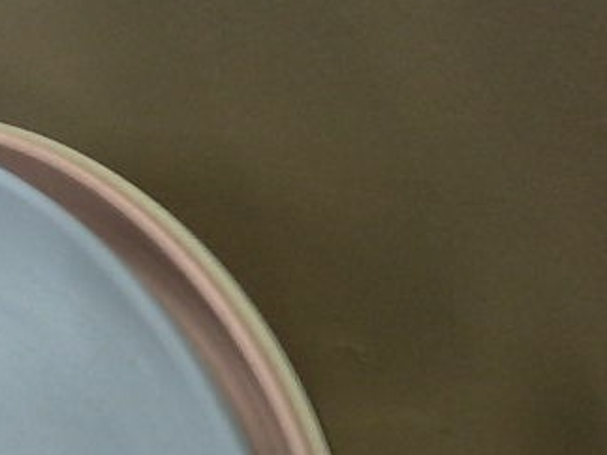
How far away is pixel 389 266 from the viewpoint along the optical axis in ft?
0.637

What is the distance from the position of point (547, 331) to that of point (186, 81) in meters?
0.101

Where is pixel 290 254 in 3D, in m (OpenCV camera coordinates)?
(-0.003, 0.006, 0.201)

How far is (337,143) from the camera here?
0.649 feet

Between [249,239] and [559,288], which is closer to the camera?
[559,288]

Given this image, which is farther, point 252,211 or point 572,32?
point 252,211

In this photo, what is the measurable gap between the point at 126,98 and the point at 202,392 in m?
0.078

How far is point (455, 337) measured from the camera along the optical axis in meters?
0.190

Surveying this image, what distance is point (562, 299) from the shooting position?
0.183 meters

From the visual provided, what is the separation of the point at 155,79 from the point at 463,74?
74mm

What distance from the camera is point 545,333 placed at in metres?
0.184

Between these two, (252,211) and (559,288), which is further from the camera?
(252,211)

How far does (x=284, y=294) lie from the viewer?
0.662 ft

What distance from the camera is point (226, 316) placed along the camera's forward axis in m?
0.187

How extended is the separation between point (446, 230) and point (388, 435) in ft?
0.155

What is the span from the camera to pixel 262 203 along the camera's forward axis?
0.668ft

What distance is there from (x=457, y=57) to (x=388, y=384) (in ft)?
0.238

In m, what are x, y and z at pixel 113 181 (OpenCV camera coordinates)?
(-0.043, -0.011, 0.195)

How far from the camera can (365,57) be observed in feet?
0.642

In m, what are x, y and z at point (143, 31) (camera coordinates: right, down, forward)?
(-0.039, -0.049, 0.214)

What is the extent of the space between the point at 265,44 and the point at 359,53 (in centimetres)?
2.3
